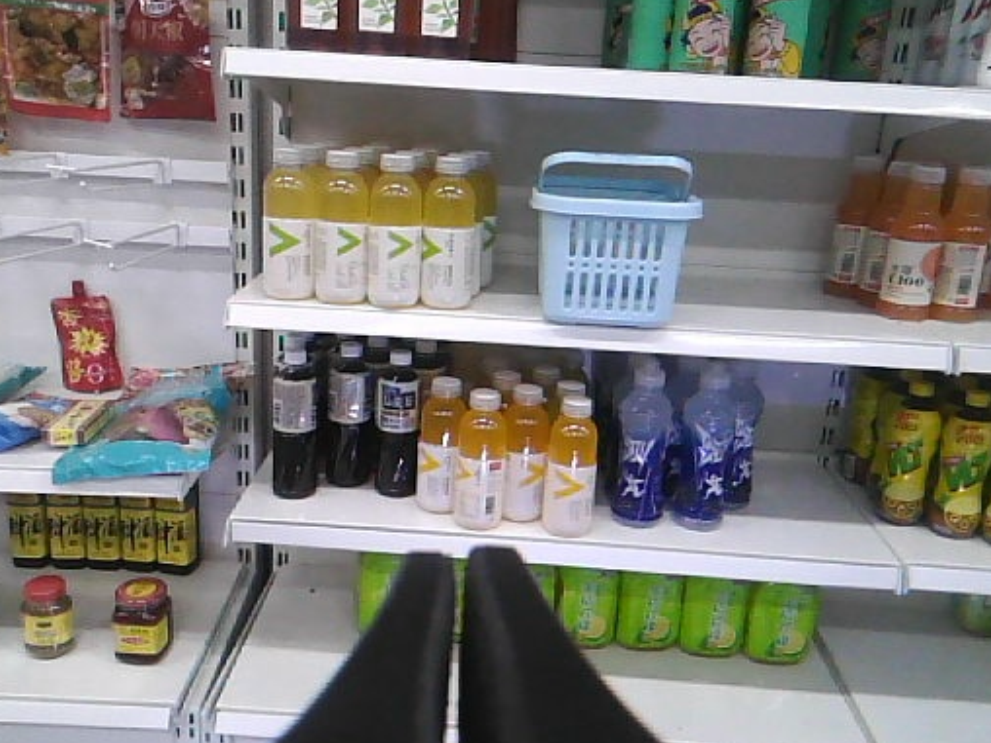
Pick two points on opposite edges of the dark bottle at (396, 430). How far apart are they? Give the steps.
Actual size ~ 18.4 cm
Edges: (396, 350), (396, 496)
Apparent size = 496 - 350 = 146 px
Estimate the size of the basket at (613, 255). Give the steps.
Actual size ~ 18.4 cm
Edges: (610, 325), (618, 155)
Apparent size = sqrt((618 - 610)**2 + (325 - 155)**2) = 170 px
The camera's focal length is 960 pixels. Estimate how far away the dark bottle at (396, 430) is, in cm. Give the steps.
Depth = focal length * actual size / apparent size = 960 * 18.4 / 146 = 121.0 cm
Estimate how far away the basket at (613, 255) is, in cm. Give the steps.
Depth = focal length * actual size / apparent size = 960 * 18.4 / 170 = 103.9 cm
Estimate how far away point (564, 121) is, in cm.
132.0
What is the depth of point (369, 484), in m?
1.24
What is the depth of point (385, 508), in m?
1.20
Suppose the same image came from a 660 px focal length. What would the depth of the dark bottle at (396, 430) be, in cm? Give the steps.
Depth = focal length * actual size / apparent size = 660 * 18.4 / 146 = 83.2 cm
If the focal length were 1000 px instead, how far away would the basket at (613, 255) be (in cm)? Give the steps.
Depth = focal length * actual size / apparent size = 1000 * 18.4 / 170 = 108.2 cm
